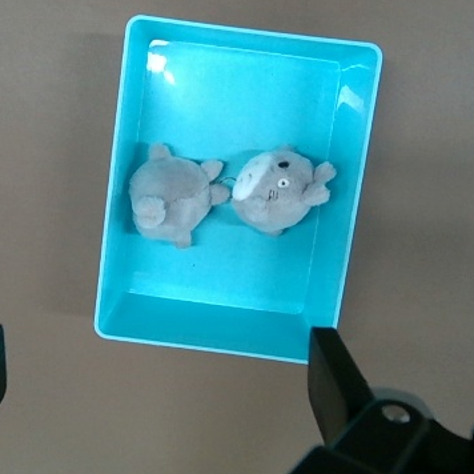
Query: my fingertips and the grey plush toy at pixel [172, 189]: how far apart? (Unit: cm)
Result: ~37.5 centimetres
